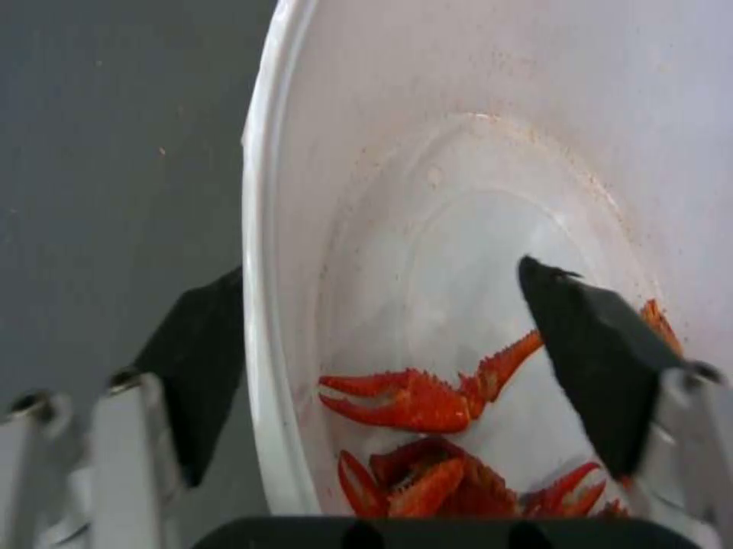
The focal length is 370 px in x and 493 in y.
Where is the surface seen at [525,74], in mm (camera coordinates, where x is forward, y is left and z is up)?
(171, -74, 70)

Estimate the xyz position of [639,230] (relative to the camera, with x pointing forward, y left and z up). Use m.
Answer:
(0.186, -0.138, 0.017)

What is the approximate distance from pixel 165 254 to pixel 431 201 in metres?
0.12

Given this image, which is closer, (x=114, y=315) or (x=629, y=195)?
(x=114, y=315)

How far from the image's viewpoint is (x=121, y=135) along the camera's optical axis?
154 millimetres

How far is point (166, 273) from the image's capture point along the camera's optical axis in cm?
14.6

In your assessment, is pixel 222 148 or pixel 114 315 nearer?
pixel 114 315

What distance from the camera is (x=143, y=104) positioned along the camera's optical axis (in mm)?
160

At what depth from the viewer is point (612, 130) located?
0.581ft

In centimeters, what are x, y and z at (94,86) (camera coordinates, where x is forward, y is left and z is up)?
(15.6, 11.5, 6.0)

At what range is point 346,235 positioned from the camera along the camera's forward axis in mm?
164

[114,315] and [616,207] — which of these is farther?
[616,207]

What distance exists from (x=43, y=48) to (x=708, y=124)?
28.7 centimetres

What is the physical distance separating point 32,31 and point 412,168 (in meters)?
0.17

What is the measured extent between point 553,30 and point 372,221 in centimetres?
10.1

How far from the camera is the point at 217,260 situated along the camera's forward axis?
0.15 metres

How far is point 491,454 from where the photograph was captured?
0.16 meters

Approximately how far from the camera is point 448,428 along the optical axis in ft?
0.51

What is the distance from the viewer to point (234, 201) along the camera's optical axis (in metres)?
0.16

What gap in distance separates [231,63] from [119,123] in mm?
53

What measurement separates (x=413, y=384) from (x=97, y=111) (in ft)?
0.51
